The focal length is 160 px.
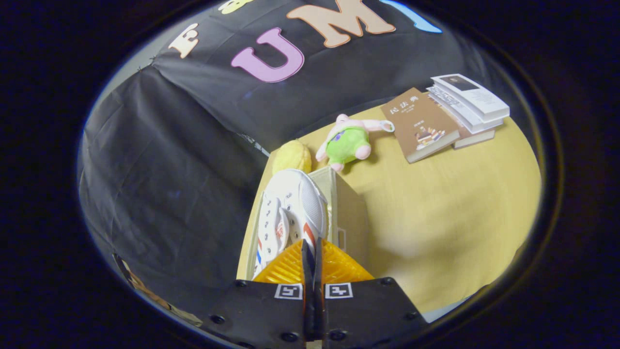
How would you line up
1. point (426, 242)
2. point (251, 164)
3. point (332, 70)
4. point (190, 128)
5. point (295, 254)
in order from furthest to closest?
point (251, 164)
point (190, 128)
point (332, 70)
point (426, 242)
point (295, 254)

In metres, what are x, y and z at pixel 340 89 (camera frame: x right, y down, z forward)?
(0.127, -0.491, 0.629)

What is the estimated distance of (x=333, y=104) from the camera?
704 mm

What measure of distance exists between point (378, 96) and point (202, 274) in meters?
1.298

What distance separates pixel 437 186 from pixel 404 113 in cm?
27.7

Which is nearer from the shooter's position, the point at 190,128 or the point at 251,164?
the point at 190,128

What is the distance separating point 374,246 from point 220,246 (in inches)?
28.33

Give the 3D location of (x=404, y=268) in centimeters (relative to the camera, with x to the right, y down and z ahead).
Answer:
(18.9, 20.9, 24.1)

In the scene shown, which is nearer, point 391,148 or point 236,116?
point 391,148

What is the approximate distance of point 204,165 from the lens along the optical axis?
0.681 metres

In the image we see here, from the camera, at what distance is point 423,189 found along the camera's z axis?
0.310 m

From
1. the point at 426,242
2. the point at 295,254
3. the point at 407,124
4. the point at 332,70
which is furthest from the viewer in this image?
the point at 332,70

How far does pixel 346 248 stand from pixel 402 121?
42.1cm

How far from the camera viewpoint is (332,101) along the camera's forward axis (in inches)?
27.02

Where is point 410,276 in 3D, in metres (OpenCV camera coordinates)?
(0.197, 0.226, 0.221)

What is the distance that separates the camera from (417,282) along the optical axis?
0.202 m

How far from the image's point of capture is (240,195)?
84.2 centimetres

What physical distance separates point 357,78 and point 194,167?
91.8 cm

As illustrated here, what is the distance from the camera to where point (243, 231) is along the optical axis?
786mm

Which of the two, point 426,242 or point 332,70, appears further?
point 332,70

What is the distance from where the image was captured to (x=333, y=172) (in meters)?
0.268

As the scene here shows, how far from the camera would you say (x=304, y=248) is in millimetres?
120

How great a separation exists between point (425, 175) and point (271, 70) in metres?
0.778
